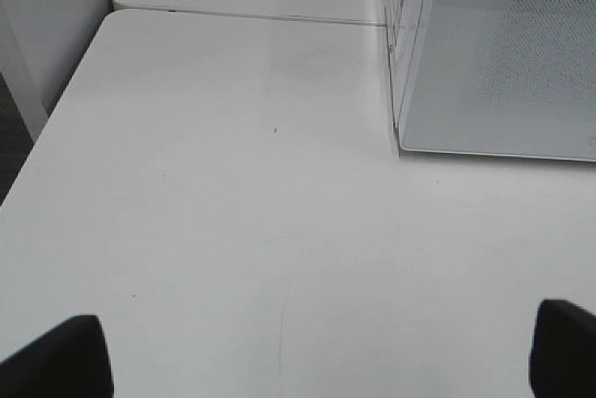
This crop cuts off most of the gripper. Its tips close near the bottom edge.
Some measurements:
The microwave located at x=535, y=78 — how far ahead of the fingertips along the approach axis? Still 14.9 in.
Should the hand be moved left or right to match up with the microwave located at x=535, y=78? Right, no doubt.
